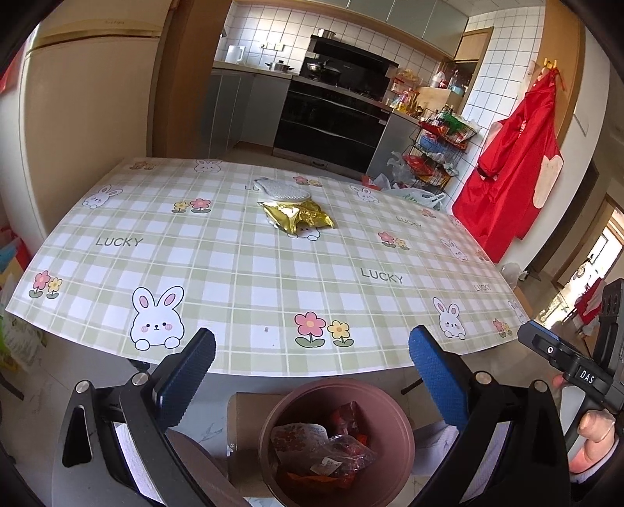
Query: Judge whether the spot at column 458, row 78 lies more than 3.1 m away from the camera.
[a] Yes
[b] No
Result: b
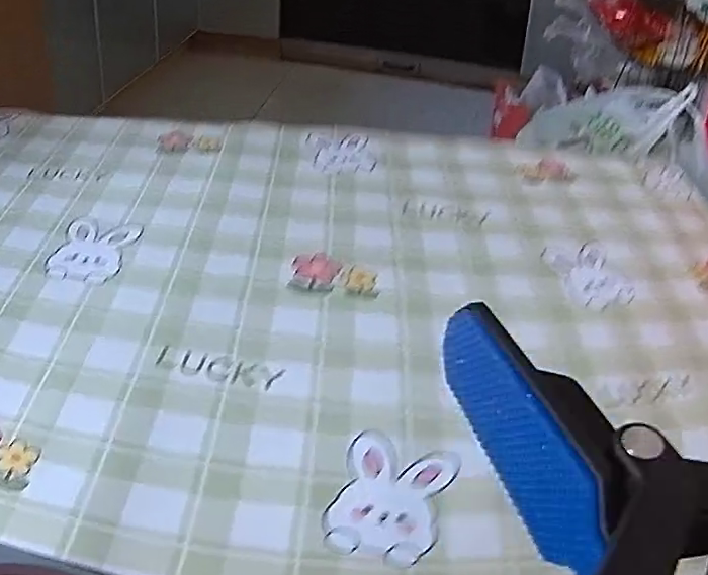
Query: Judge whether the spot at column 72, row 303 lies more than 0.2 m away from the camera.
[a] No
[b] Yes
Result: b
